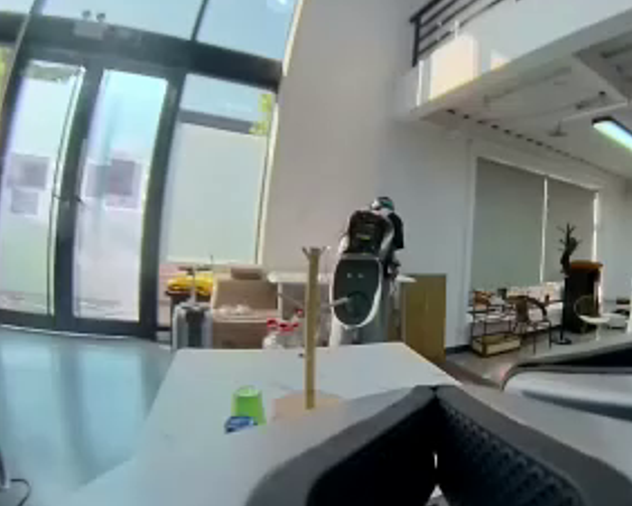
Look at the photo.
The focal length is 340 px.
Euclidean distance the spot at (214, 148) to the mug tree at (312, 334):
295 centimetres.
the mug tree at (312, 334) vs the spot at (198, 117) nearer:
The mug tree at (312, 334).
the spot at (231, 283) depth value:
276 centimetres.
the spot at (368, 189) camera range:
340 centimetres.
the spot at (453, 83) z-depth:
234 centimetres.
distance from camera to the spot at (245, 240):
338 centimetres.
